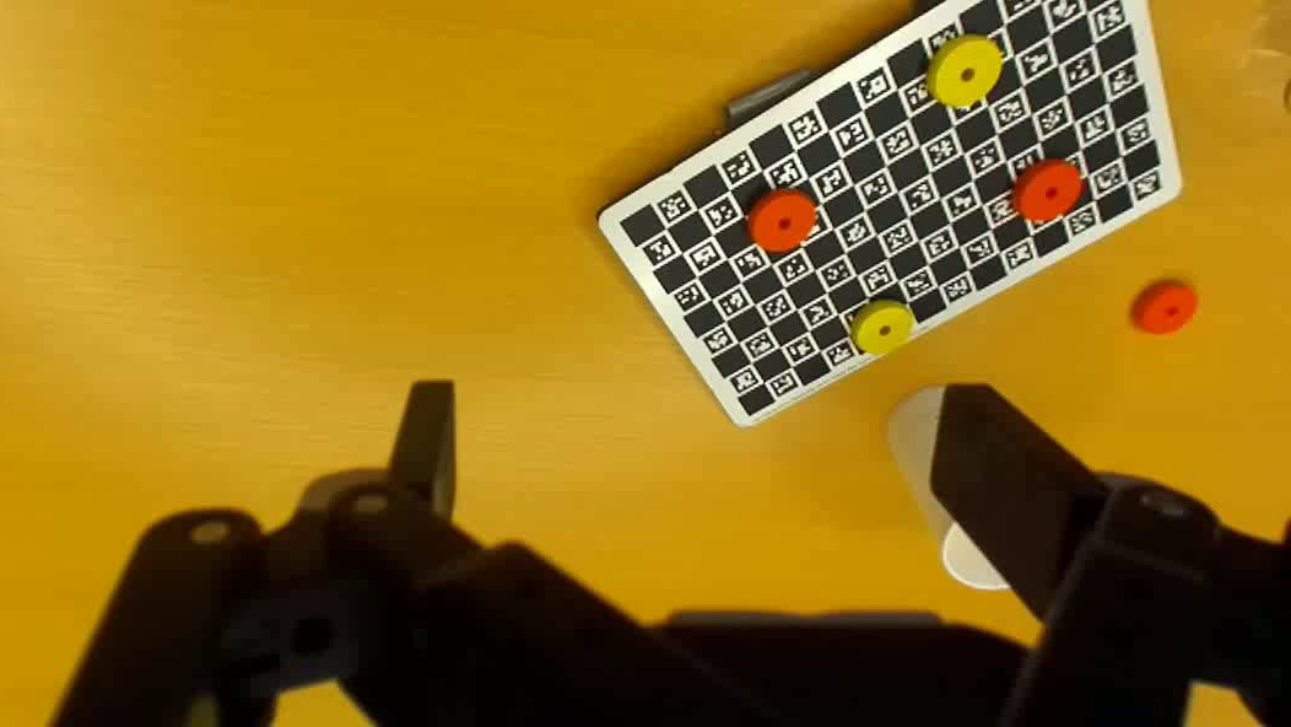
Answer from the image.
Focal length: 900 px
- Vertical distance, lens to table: 46.3 cm
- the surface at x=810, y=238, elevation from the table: 1.5 cm
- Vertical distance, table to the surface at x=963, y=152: 1.5 cm
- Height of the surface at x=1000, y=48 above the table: 1.9 cm
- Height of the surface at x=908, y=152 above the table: 1.7 cm
